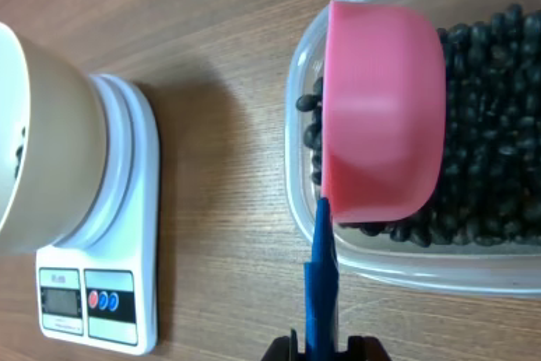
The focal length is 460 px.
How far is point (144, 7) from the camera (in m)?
0.39
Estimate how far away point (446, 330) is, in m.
0.22
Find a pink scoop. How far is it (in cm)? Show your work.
Pixel: (385, 67)
Edge pixels: (325, 111), (445, 116)
Size in pixels = sqrt((445 - 325)^2 + (116 - 111)^2) = 120 px
Physical size ≈ 3.6 cm
Depth = focal length * physical size / size in pixels = 460 * 3.6 / 120 = 13.8 cm
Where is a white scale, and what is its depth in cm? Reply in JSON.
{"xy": [97, 269], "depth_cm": 34.9}
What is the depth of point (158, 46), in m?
0.37
